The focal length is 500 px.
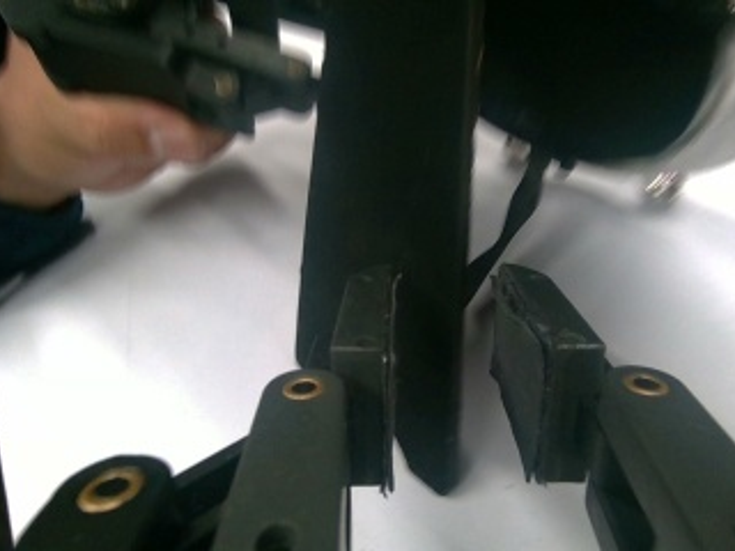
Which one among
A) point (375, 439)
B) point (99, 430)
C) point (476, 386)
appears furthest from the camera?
point (99, 430)

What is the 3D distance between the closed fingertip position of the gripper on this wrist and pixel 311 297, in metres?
0.046

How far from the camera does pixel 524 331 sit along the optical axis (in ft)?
0.263

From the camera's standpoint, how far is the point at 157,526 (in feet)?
0.184

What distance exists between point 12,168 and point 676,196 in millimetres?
266

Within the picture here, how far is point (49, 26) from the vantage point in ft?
0.515

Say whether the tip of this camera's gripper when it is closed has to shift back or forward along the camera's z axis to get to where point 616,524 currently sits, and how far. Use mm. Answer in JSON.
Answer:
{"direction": "back", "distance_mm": 46}

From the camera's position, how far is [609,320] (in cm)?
14.7

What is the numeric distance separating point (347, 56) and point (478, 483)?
11.6 centimetres

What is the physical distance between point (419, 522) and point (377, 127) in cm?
10.3

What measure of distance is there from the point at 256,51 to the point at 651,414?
149 mm

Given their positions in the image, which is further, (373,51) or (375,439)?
(373,51)

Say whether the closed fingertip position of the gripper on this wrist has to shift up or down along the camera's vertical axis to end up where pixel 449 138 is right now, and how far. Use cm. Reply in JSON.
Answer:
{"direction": "up", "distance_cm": 3.7}

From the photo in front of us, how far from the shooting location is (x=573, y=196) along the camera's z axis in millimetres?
183

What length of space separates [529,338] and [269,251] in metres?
0.162

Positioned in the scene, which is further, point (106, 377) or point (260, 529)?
point (106, 377)

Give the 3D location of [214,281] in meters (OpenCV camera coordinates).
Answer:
(-0.066, 0.002, 0.223)

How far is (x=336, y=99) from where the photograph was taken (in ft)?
0.426

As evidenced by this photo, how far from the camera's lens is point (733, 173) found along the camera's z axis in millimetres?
164

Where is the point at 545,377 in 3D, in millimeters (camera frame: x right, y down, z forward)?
(27, 15, 73)

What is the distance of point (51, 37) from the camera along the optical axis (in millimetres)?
158

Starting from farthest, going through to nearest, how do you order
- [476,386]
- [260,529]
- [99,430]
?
1. [99,430]
2. [476,386]
3. [260,529]

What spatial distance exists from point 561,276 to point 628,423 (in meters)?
0.108

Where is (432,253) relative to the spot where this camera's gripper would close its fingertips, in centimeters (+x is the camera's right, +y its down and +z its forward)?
(-0.1, -1.2, 0.6)

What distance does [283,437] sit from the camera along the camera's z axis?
0.205 feet

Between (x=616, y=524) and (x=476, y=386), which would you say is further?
(x=476, y=386)

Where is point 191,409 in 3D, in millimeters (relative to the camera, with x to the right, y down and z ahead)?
(-62, 48, 183)
